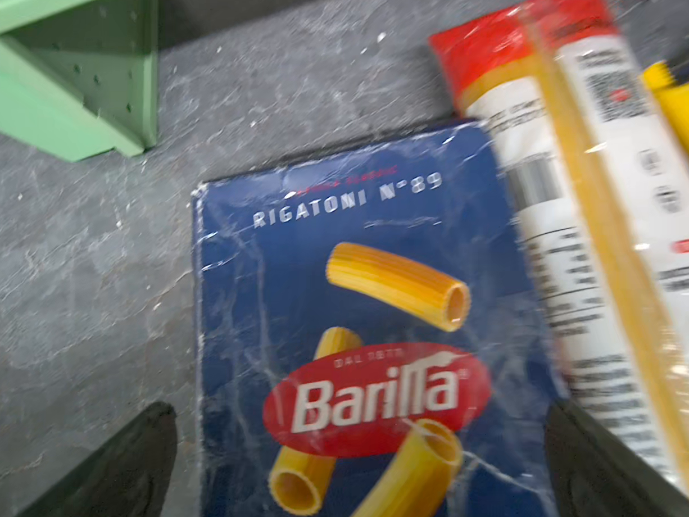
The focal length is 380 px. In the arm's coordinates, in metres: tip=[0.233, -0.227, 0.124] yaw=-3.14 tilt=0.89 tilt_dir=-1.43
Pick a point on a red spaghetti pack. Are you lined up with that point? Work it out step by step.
Red spaghetti pack: pixel (580, 220)
Going straight down, the gripper lands at: (380, 417)
Offset right in the picture ≈ 0.084 m
Offset up in the picture ≈ 0.068 m
Picture right, in the arm's axes = (cos(yaw), sin(yaw)) = (cos(-3.14), sin(-3.14)) = (-1.000, -0.002)
Picture up, in the arm's axes = (-sin(yaw), cos(yaw)) = (0.002, -1.000)
Move = offset right × picture right + offset up × picture up = 0.084 × (-1.000, -0.002) + 0.068 × (0.002, -1.000) = (-0.084, -0.068) m
Target = tip + move = (0.233, -0.227) + (-0.084, -0.068) = (0.149, -0.295) m
Distance to move = √((-0.084)² + (-0.068)²) = 0.108 m
Lined up (within 0.02 m)? 0.108 ≥ 0.02, so no
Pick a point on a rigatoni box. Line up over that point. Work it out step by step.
Rigatoni box: pixel (364, 360)
Going straight down, the gripper lands at: (380, 417)
Offset right in the picture ≈ -0.006 m
Offset up in the picture ≈ 0.019 m
Picture right, in the arm's axes = (cos(yaw), sin(yaw)) = (cos(-3.14), sin(-3.14)) = (-1.000, -0.002)
Picture up, in the arm's axes = (-sin(yaw), cos(yaw)) = (0.002, -1.000)
Move = offset right × picture right + offset up × picture up = -0.006 × (-1.000, -0.002) + 0.019 × (0.002, -1.000) = (0.006, -0.019) m
Target = tip + move = (0.233, -0.227) + (0.006, -0.019) = (0.239, -0.246) m
Distance to move = √(0.006² + (-0.019)²) = 0.01992 m
Already lined up (within 0.02 m)? 0.01992 < 0.02, so yes
